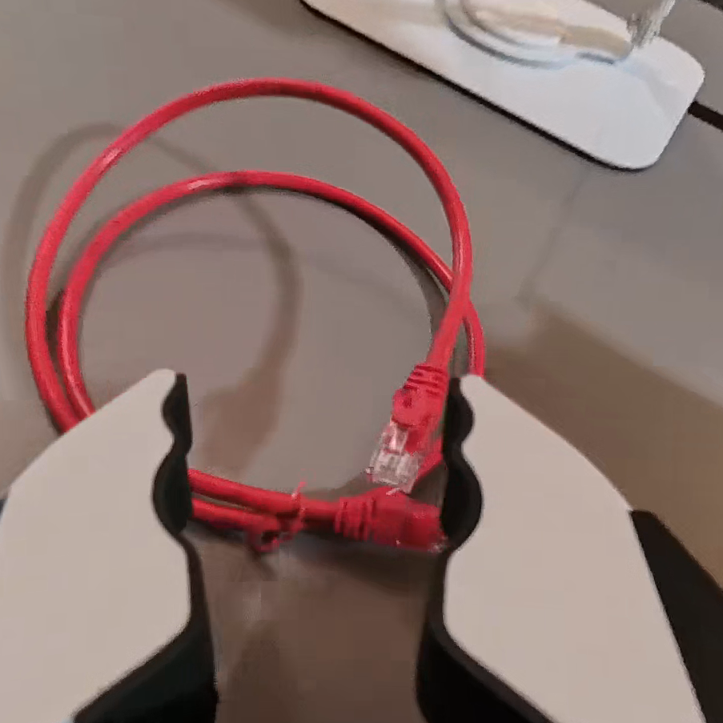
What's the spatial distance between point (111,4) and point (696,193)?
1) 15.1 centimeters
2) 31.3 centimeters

2) 31.3 centimeters

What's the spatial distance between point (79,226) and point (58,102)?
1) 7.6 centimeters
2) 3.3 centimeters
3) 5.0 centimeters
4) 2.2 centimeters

1) 7.6 centimeters

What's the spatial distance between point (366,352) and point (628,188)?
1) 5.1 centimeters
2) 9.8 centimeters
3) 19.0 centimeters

3) 19.0 centimeters

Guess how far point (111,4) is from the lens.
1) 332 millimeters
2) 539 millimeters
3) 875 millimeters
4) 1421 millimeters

1) 332 millimeters

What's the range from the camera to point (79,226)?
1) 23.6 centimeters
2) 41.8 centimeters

1) 23.6 centimeters

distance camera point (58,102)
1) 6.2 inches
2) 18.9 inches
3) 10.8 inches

3) 10.8 inches

